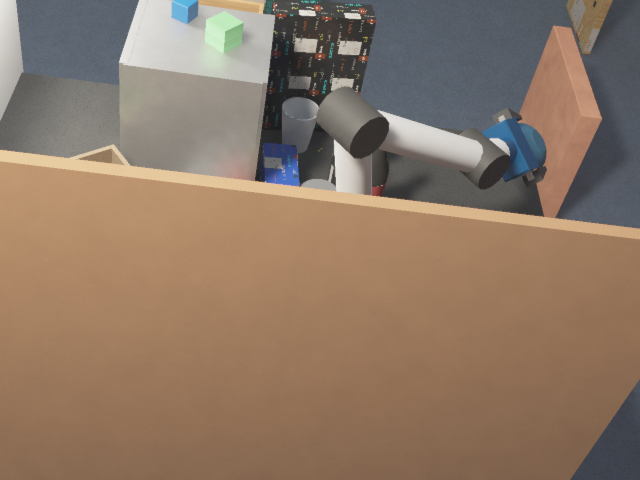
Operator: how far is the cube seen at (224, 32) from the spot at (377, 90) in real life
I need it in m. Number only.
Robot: 2.23
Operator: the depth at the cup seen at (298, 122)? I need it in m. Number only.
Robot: 1.75
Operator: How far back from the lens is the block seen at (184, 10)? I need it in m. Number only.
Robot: 1.50
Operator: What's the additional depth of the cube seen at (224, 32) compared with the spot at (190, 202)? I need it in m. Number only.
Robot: 0.36
